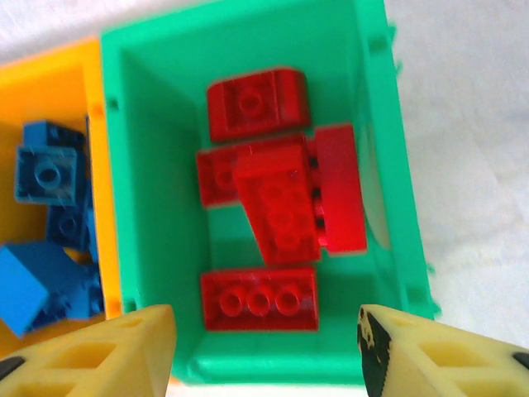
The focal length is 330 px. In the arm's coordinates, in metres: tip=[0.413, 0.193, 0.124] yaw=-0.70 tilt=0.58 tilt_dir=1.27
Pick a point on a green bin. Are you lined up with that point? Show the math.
Green bin: pixel (124, 165)
Going straight down, the gripper lands at: (302, 276)
Offset right in the picture ~ -0.069 m
Offset up in the picture ~ 0.054 m
Picture right, in the arm's axes = (cos(yaw), sin(yaw)) = (cos(-0.70), sin(-0.70)) = (0.765, -0.644)
Picture up, in the arm's axes = (-sin(yaw), cos(yaw)) = (0.644, 0.765)
Move = offset right * picture right + offset up * picture up = -0.069 * (0.765, -0.644) + 0.054 * (0.644, 0.765) = (-0.018, 0.086) m
Target = tip + move = (0.413, 0.193) + (-0.018, 0.086) = (0.395, 0.279) m
Length of the move = sqrt((-0.018)**2 + 0.086**2) = 0.088 m
Lined up (within 0.02 m)? 0.088 >= 0.02, so no
